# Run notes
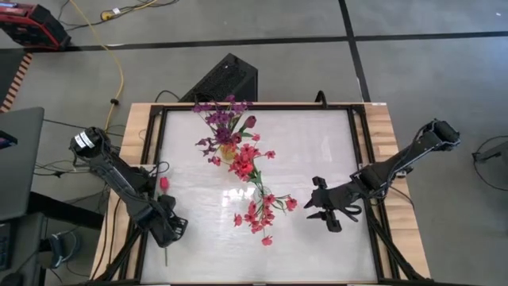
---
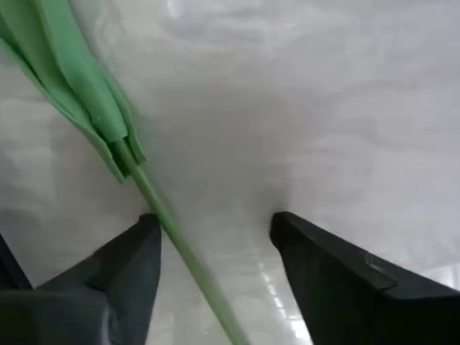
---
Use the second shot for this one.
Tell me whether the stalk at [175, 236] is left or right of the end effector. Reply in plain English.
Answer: Looks like left.
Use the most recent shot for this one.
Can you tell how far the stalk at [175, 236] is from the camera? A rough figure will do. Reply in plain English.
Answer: About 109 mm from the camera.
